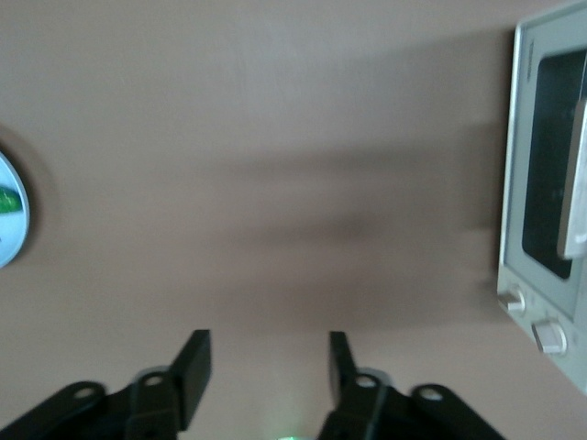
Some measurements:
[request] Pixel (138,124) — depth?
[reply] 46.6 centimeters
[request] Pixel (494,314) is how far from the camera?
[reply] 54.5 centimeters
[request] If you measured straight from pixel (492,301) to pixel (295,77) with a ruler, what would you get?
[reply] 43.8 centimeters
